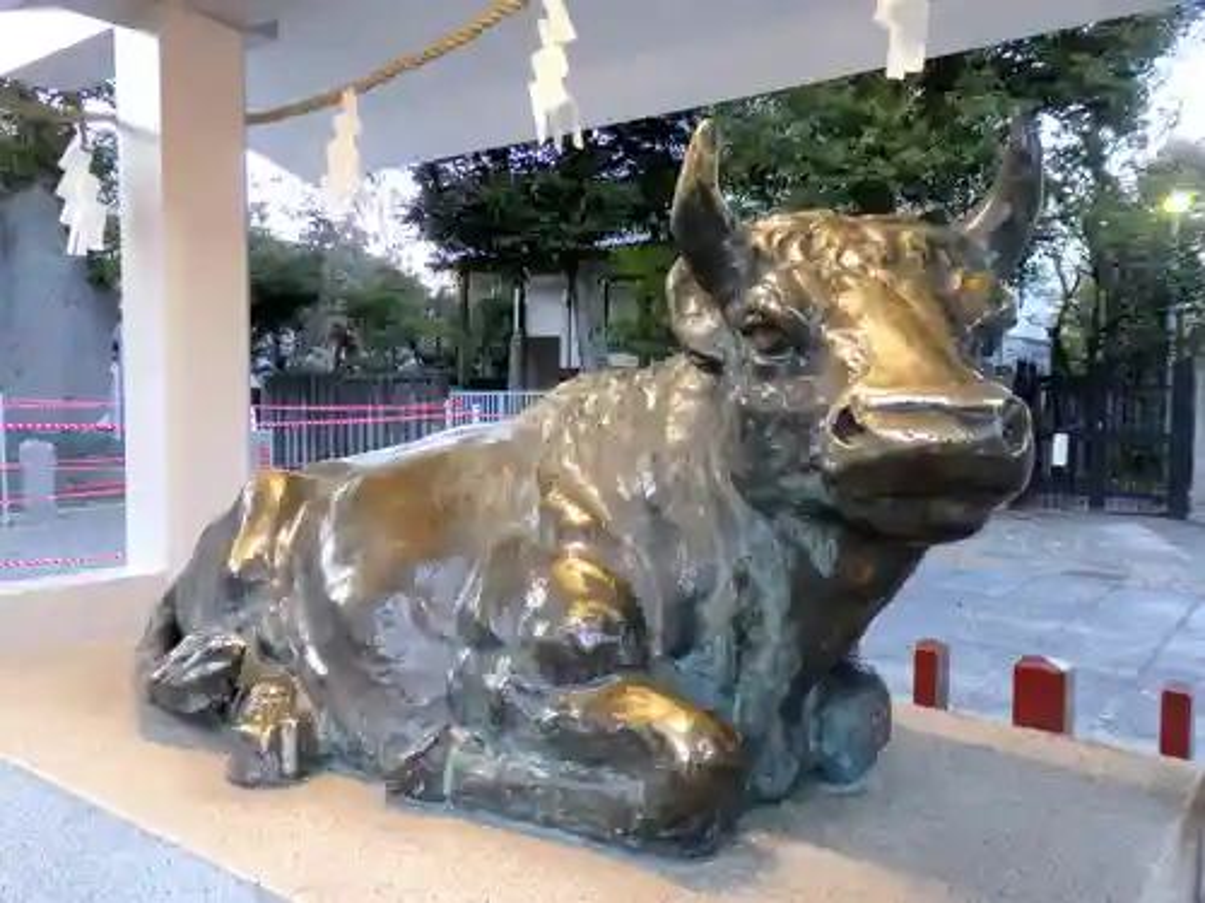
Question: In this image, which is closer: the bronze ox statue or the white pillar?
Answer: bronze ox statue

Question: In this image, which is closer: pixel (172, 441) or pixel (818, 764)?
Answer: pixel (818, 764)

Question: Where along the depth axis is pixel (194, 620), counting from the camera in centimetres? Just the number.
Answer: 290

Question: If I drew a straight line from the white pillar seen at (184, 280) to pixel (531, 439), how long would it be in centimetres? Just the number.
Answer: 160

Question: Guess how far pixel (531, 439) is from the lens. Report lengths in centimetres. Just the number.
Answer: 262

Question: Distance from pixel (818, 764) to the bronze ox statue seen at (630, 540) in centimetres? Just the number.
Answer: 47

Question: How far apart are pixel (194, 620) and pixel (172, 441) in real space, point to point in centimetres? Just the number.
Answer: 111

